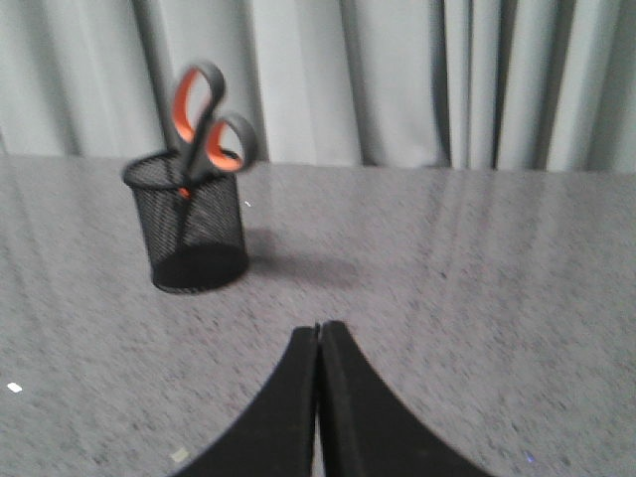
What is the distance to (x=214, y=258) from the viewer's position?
0.39 m

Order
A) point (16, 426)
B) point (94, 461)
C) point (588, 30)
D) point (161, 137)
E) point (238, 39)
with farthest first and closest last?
point (161, 137) → point (238, 39) → point (588, 30) → point (16, 426) → point (94, 461)

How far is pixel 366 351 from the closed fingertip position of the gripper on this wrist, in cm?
20.7

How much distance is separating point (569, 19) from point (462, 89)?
0.440ft

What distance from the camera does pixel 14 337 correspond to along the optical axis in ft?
1.14

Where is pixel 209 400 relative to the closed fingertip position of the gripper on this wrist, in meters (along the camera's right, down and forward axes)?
(-0.067, 0.069, 0.169)

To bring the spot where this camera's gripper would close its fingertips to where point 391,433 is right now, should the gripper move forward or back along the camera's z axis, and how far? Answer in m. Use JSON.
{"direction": "back", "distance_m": 0.048}

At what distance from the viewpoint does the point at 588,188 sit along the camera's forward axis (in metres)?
0.53

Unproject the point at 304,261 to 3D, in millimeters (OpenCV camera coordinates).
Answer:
(-15, 29, 424)

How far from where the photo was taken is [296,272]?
408mm

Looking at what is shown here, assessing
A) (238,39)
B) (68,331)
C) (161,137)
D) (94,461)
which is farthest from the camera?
(161,137)

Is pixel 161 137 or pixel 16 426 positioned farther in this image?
pixel 161 137

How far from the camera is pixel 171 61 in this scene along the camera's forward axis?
0.64 meters

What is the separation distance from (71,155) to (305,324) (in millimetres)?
585

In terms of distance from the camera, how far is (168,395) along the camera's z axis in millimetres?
292

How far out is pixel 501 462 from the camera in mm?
241

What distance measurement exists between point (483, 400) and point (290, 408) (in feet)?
0.76

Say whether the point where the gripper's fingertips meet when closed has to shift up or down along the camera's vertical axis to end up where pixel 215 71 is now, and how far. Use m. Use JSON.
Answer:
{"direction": "up", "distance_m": 0.126}

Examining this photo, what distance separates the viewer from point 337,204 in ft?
1.75

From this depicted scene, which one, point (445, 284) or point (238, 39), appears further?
point (238, 39)

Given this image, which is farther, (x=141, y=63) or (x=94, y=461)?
(x=141, y=63)

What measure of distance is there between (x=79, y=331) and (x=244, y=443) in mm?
330

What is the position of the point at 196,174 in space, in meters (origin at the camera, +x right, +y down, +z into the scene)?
(-0.090, -0.039, 0.349)

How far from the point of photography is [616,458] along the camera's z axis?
0.24 meters

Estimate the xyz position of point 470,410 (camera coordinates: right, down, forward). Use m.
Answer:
(0.082, 0.101, 0.270)

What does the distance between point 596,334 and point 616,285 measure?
0.224 ft

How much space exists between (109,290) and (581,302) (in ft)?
1.19
